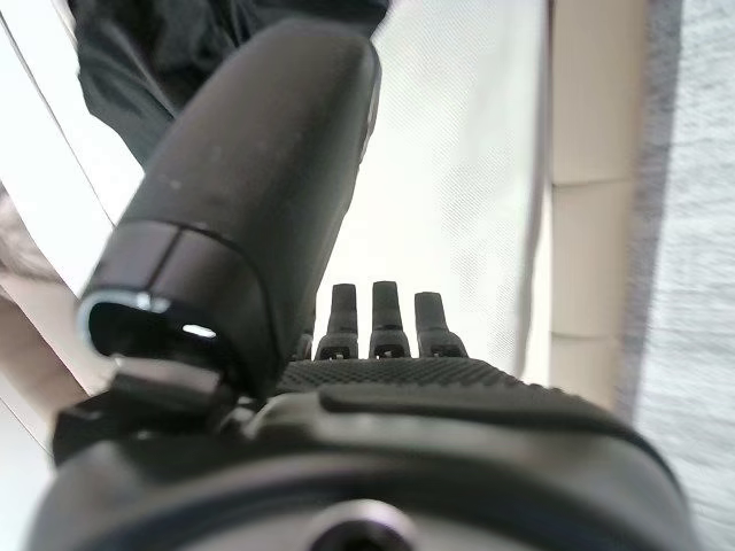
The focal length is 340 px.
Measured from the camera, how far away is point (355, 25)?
11.99 inches
